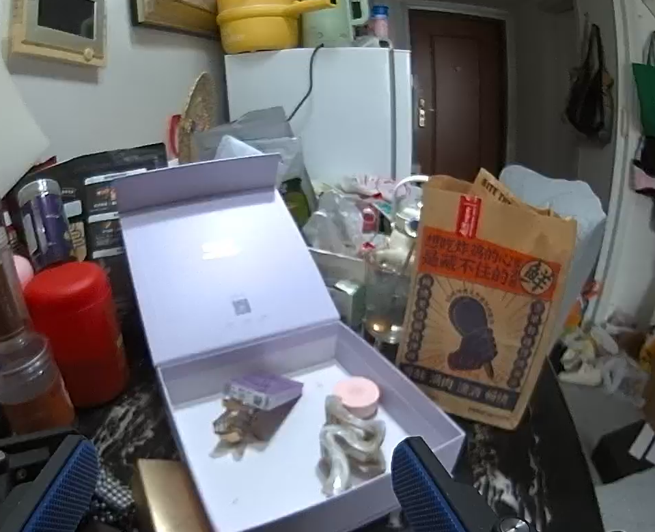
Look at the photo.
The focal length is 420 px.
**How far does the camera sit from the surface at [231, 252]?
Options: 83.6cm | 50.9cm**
50.9cm

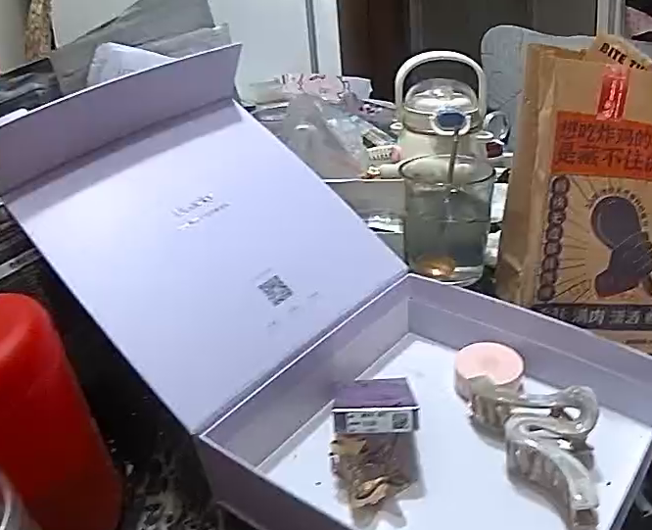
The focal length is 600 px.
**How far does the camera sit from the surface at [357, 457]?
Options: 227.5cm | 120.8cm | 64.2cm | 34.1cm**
34.1cm

